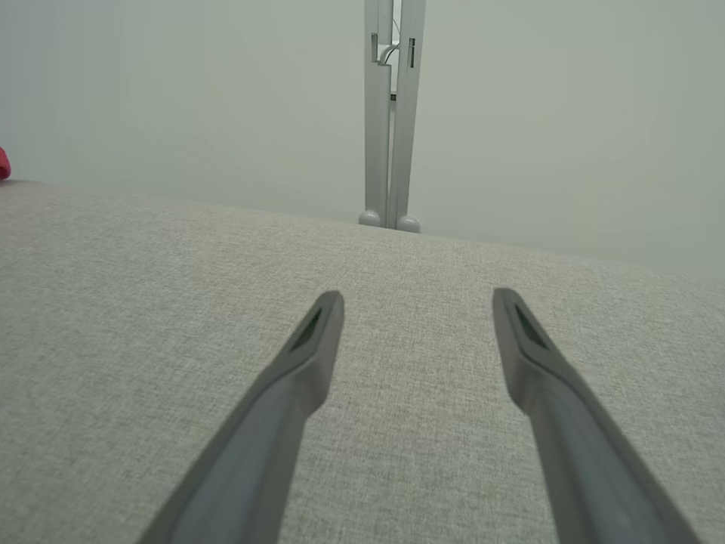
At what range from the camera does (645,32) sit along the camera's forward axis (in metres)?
0.410

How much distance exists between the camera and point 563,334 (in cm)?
21.9

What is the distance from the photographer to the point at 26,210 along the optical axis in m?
0.354

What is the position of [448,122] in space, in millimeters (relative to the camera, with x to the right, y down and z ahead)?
(127, -219, 537)

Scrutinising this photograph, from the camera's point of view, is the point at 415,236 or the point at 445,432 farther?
the point at 415,236

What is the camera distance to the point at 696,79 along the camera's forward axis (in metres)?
0.416

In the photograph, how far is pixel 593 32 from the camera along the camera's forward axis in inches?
16.78

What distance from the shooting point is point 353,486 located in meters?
0.147

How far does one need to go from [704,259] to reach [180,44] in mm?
880

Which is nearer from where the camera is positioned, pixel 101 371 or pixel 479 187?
pixel 101 371

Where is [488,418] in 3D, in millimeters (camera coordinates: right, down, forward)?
(59, 69, 170)

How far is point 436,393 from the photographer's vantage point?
0.597 feet

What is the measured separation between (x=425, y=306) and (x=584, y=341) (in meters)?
0.099

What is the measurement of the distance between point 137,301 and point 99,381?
0.061m

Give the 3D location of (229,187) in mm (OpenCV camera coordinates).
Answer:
(-238, -153, 701)

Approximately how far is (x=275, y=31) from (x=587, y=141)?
46.8 centimetres

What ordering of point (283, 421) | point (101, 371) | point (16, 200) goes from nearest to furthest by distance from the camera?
point (283, 421), point (101, 371), point (16, 200)

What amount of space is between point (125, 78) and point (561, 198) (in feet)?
2.388

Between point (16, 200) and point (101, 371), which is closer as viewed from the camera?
point (101, 371)

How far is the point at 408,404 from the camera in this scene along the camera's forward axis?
0.176 m

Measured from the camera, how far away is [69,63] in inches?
25.52

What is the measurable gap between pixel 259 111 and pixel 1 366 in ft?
1.671

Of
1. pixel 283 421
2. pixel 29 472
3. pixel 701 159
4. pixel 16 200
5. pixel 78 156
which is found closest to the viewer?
pixel 283 421
